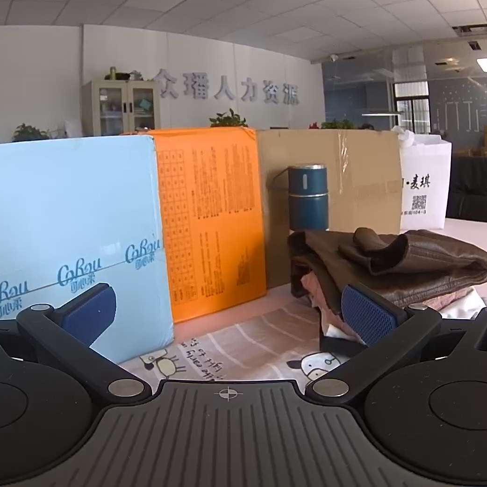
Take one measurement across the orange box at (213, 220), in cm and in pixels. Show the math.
True size ≈ 28.7 cm
Opposite edges: (200, 128), (226, 308)
Size in pixels = √((226 − 200)² + (308 − 128)²) = 182 px
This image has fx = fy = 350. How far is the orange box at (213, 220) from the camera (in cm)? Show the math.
Distance = focal length × true size / size in pixels = 350 × 28.7 / 182 = 55.2 cm
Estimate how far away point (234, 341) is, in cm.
43.9
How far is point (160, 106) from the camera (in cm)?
429.6
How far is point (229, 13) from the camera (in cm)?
377.0
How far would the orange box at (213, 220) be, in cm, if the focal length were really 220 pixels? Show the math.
Distance = focal length × true size / size in pixels = 220 × 28.7 / 182 = 34.7 cm
